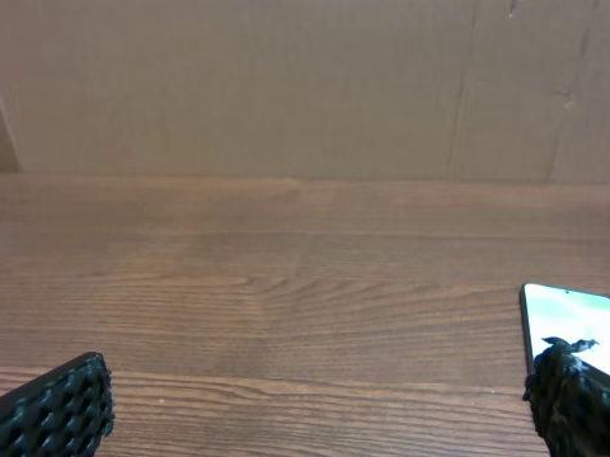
<question>Depth of the brown cardboard wall near x=282, y=88 from the viewer in cm? A rough figure will do. Tell me briefly.</question>
<answer>About 57 cm from the camera.</answer>
<question>How far does the camera sit from the spot at x=207, y=151 in cm? A rough figure will do. Tell me briefly.</question>
<answer>I'd estimate 62 cm.</answer>
<question>Does the spot at x=46, y=368 sit beyond the 20 cm mark from the camera? Yes or no?</question>
<answer>yes</answer>
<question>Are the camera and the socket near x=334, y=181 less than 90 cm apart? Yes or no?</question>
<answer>This photo doesn't show any socket.</answer>
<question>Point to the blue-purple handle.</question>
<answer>This photo doesn't show any blue-purple handle.</answer>
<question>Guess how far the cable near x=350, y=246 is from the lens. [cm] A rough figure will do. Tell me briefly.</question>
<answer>This photo doesn't show any cable.</answer>
